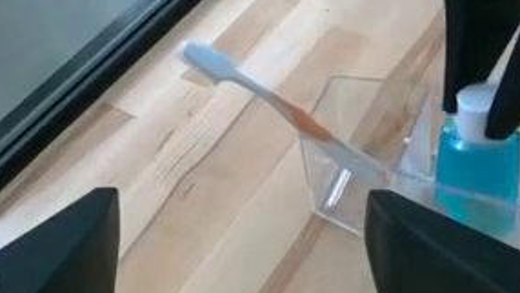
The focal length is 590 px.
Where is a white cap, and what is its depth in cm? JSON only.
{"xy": [477, 95], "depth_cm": 28.1}
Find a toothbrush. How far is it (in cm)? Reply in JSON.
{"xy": [202, 57], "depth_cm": 29.3}
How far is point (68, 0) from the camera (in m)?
2.380
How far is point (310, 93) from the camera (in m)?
0.472
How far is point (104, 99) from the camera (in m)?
0.528
